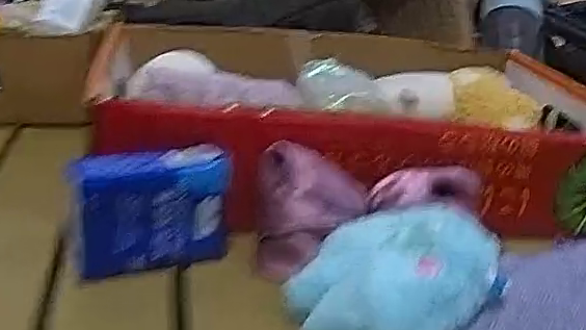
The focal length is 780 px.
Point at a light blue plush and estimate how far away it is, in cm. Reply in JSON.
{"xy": [394, 282], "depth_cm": 29.5}
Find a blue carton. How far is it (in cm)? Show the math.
Pixel: (145, 211)
Endpoints: (147, 152), (158, 266)
Apparent size = sqrt((158 - 147)^2 + (266 - 152)^2) = 115 px
True size ≈ 5.4 cm
Distance = focal length * true size / apparent size = 780 * 5.4 / 115 = 36.6 cm
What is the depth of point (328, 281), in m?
0.317
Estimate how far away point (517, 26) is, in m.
0.789
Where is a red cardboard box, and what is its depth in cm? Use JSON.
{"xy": [550, 183], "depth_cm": 42.7}
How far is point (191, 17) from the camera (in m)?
0.643
